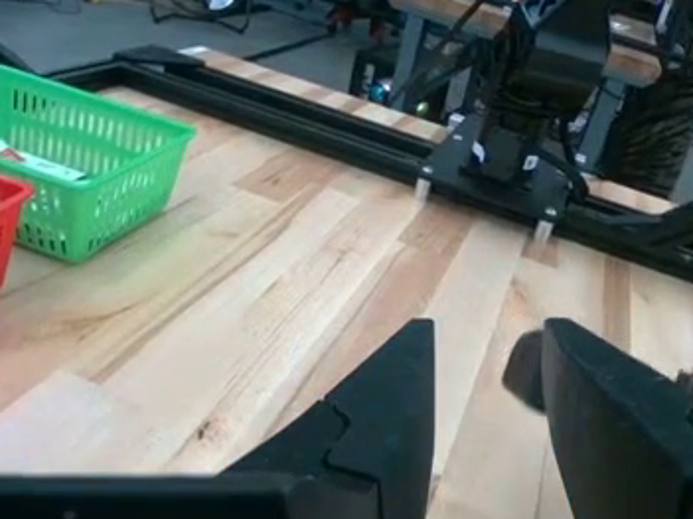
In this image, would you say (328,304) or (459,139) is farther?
(459,139)

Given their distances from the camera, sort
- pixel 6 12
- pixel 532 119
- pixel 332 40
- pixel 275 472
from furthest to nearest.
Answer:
1. pixel 332 40
2. pixel 6 12
3. pixel 532 119
4. pixel 275 472

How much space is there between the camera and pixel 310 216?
18.75 inches

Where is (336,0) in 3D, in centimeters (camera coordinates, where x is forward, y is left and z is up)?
(399.8, 5.4, 161.9)

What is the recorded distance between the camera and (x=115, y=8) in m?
3.932

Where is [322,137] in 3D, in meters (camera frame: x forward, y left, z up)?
(0.579, 0.019, 0.110)

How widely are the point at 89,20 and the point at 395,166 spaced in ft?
11.873

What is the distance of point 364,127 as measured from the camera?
614mm

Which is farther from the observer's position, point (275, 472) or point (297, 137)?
point (297, 137)

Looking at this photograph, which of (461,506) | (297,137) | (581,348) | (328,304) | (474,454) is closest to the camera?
(581,348)

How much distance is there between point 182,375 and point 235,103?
0.349 meters

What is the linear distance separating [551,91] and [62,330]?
1.194 feet

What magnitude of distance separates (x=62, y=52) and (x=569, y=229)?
3153 millimetres

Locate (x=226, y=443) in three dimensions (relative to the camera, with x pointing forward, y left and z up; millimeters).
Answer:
(285, 50, -78)

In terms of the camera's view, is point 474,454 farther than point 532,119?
No

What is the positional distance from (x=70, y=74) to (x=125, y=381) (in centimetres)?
37.5

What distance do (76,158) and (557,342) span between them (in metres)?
0.432

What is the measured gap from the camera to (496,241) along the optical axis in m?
0.494

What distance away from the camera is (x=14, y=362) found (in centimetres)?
30.8

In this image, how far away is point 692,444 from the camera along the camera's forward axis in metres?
0.060

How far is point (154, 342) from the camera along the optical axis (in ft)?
1.093

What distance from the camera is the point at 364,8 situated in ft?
12.876

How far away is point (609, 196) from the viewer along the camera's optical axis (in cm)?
60.4
